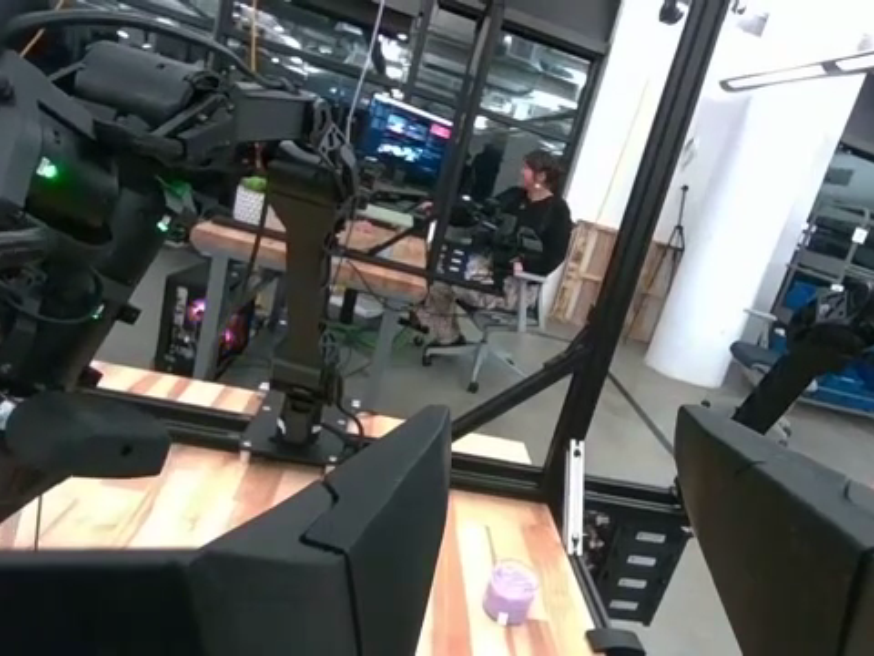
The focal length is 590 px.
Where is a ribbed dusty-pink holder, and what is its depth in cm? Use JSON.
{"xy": [512, 589], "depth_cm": 63.6}
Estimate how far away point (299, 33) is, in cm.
348.8
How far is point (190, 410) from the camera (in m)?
0.790
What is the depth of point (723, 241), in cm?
363.2
